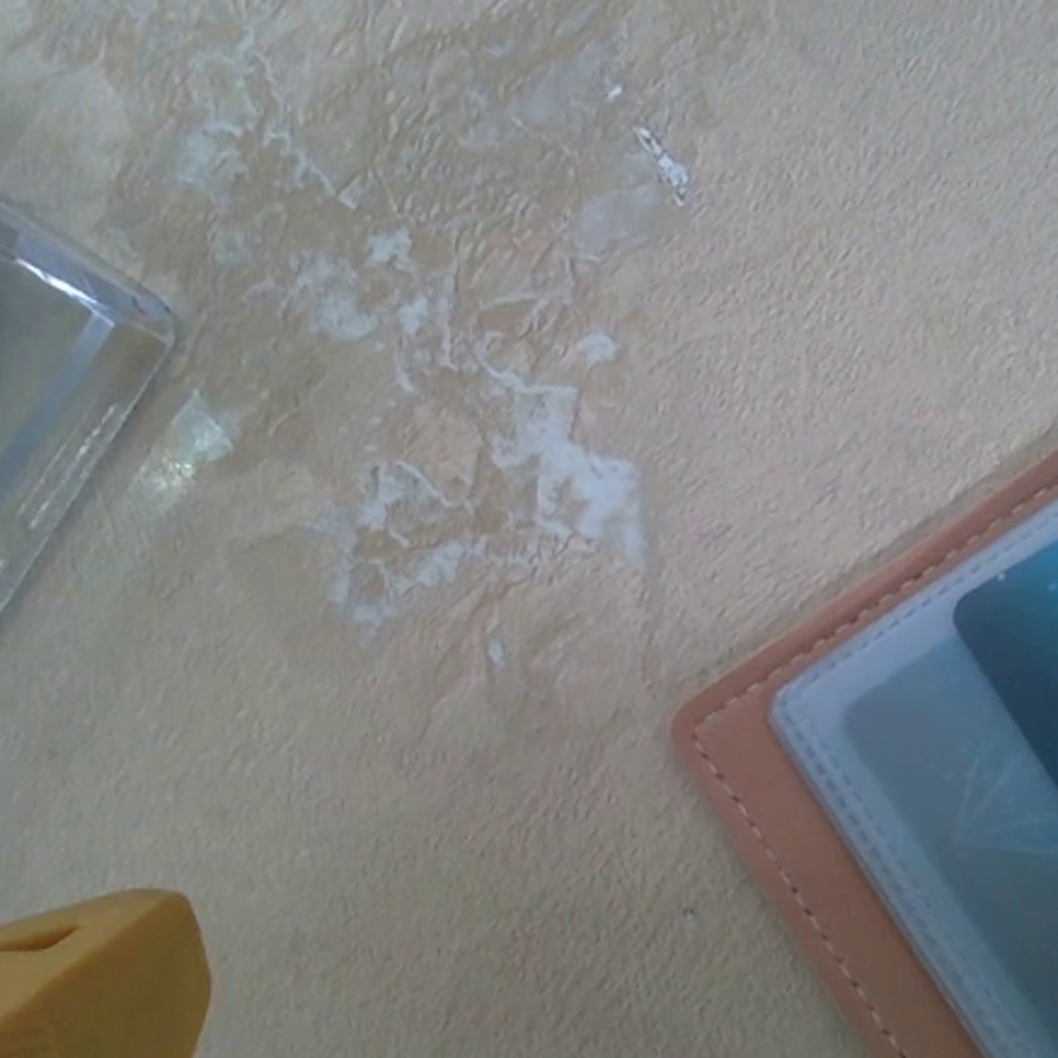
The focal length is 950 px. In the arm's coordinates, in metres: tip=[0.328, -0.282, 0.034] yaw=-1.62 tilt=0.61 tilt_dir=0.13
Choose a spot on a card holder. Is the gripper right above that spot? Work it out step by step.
Card holder: pixel (771, 824)
Going straight down, the gripper lands at: (677, 887)
Gap right in the image ≈ 0.011 m
Gap up in the image ≈ 0.008 m
Image right, in the arm's axes = (cos(yaw), sin(yaw)) = (cos(-1.62), sin(-1.62)) = (-0.049, -0.999)
Image up, in the arm's axes = (-sin(yaw), cos(yaw)) = (0.999, -0.049)
Move = gap right × image right + gap up × image up = 0.011 × (-0.049, -0.999) + 0.008 × (0.999, -0.049) = (0.007, -0.011) m
New position = tip + move = (0.328, -0.282) + (0.007, -0.011) = (0.335, -0.293) m
Distance to move = √(0.007² + (-0.011)²) = 0.013 m
Lined up (within 0.02 m)? 0.013 < 0.02, so yes
